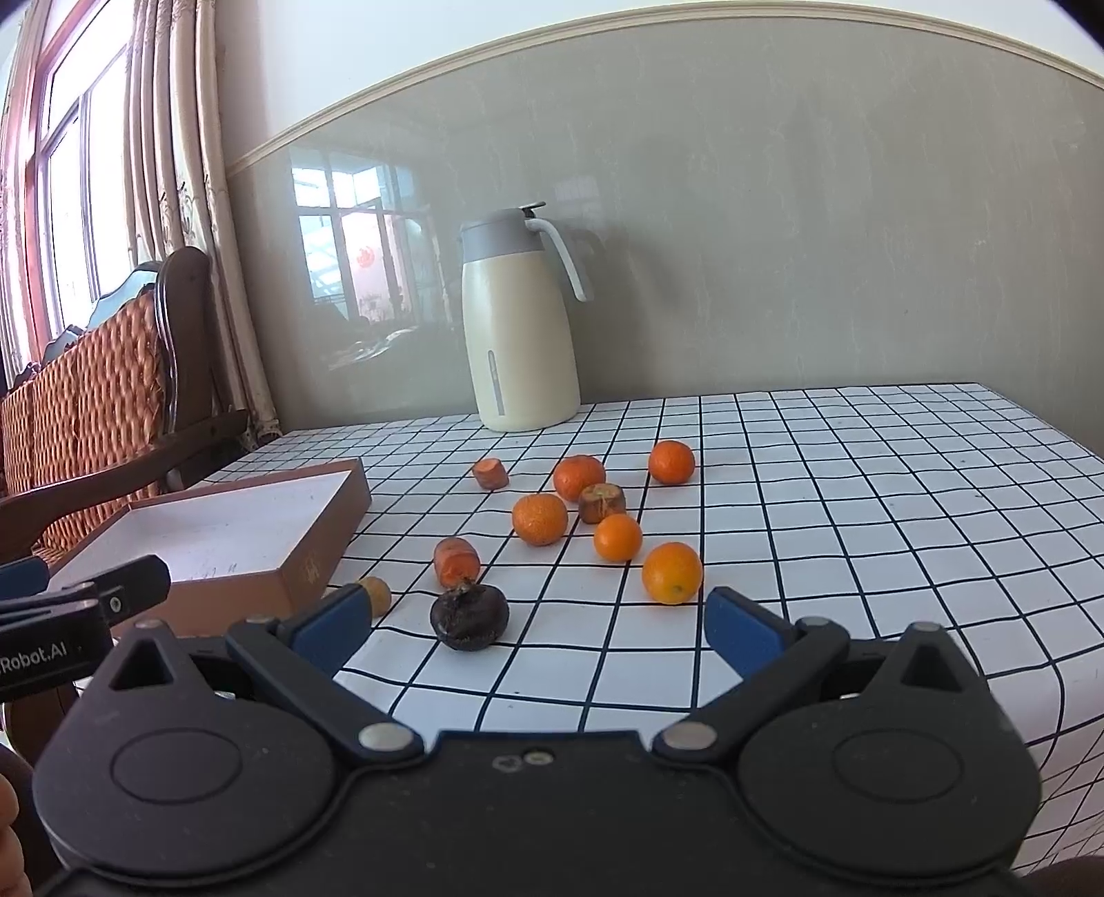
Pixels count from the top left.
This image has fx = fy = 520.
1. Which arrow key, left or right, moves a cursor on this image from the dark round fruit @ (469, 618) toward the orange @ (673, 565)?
Right.
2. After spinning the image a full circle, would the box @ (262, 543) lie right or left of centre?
Left.
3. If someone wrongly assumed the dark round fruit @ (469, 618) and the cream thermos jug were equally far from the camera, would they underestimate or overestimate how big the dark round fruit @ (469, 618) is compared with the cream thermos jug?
Overestimate.
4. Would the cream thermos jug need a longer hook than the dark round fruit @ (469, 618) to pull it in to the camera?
Yes.
